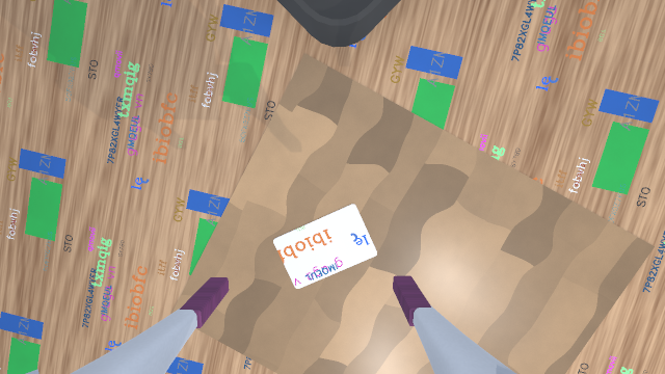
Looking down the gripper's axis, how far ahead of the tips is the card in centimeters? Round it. 12cm
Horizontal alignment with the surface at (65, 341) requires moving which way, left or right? left
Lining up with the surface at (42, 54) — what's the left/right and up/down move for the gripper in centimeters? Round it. 26cm left and 15cm up
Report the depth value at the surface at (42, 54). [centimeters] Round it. 24cm
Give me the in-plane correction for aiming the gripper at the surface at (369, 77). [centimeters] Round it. 4cm right and 13cm up
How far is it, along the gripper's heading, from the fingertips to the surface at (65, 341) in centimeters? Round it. 13cm
